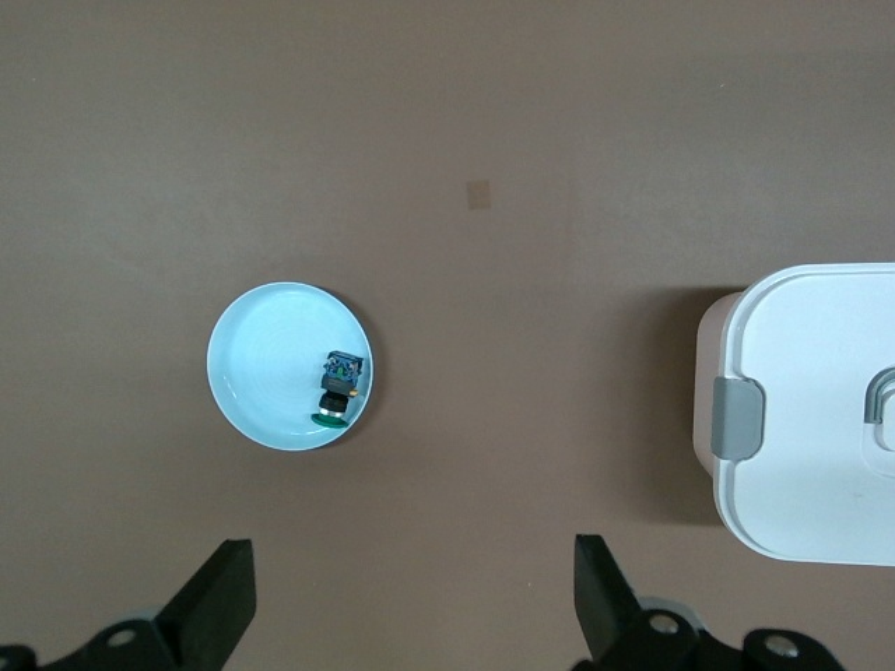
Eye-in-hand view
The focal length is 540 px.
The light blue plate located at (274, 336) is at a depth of 597 millimetres.
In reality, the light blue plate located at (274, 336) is 183 millimetres wide.
